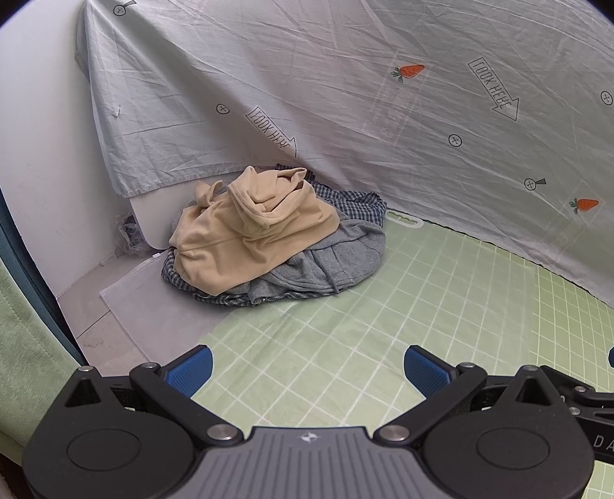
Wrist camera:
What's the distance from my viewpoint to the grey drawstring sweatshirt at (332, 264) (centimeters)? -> It's about 44.1 centimeters away.
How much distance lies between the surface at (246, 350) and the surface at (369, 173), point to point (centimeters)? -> I get 47.0 centimeters.
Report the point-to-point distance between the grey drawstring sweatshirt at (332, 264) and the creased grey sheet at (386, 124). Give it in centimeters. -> It comes to 34.7 centimeters.
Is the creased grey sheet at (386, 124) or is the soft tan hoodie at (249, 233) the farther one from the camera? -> The creased grey sheet, I'd say.
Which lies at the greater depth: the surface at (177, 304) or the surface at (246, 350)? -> I'd go with the surface at (177, 304).
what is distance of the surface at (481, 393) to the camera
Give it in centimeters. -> It's 7.6 centimeters away.
